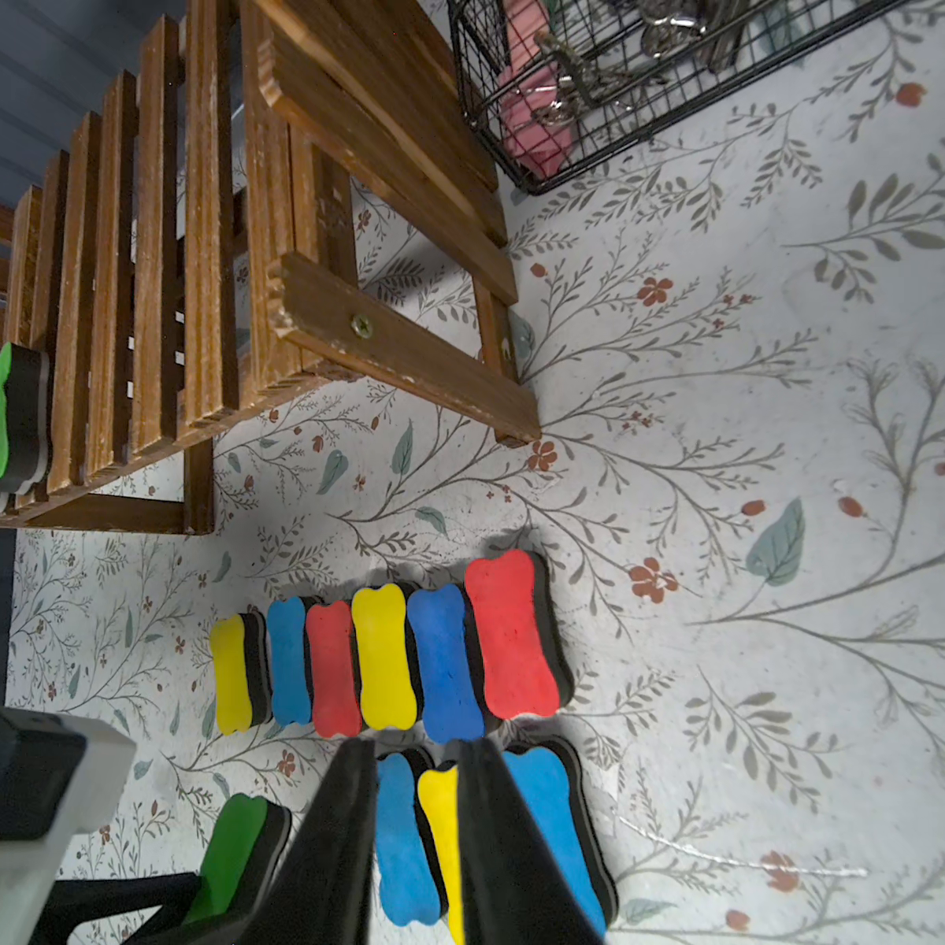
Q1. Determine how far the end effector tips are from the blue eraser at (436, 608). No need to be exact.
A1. The straight-line distance between the gripper tips and the blue eraser at (436, 608) is 18 cm.

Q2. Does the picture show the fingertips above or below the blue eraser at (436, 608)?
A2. The fingertips appear below the blue eraser at (436, 608) in the picture.

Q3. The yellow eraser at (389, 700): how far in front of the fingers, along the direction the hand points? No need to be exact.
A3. The remaining forward travel before the fingers are even with the yellow eraser at (389, 700) is 14 cm.

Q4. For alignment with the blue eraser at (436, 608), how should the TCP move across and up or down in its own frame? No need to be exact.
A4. The in-plane displacement from the gripper axis to the blue eraser at (436, 608) amounts to 1 cm to the right and 10 cm down.

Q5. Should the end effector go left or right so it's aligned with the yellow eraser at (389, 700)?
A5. With the gripper as reference, the yellow eraser at (389, 700) sits to the left.

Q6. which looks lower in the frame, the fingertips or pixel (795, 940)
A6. In the frame, pixel (795, 940) appears lower than the fingertips.

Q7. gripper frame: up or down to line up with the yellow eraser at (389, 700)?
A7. To aim directly at the yellow eraser at (389, 700), the end effector must shift, in its own frame, down.

